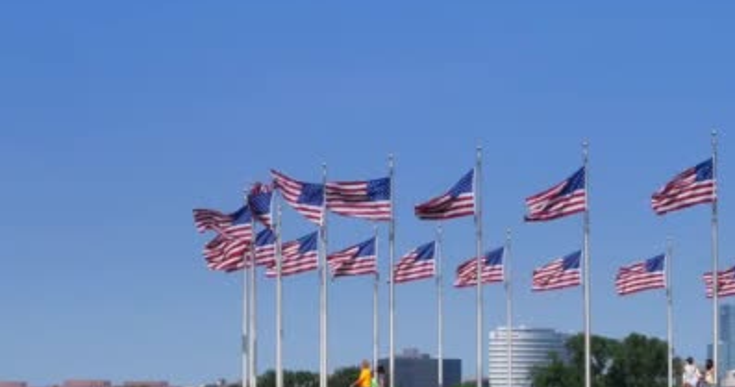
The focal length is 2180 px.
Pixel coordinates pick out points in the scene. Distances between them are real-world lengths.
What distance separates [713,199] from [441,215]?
28.7 feet

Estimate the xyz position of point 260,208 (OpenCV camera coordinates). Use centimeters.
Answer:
(-336, 46, 6831)

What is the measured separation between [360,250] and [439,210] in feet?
15.8

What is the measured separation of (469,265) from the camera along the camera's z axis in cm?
7553

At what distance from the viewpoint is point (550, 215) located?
210 feet

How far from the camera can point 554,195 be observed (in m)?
63.8

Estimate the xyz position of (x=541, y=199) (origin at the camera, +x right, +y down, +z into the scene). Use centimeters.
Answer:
(511, 16, 6385)

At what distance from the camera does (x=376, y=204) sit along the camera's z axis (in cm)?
6602

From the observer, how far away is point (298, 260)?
69.9m

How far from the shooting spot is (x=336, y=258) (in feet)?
236

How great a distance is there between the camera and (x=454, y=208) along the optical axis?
66639mm

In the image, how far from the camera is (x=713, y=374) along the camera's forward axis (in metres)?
59.9

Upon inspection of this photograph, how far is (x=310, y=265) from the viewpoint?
228 feet

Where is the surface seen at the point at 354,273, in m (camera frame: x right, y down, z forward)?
(-0.42, 2.58, 70.51)
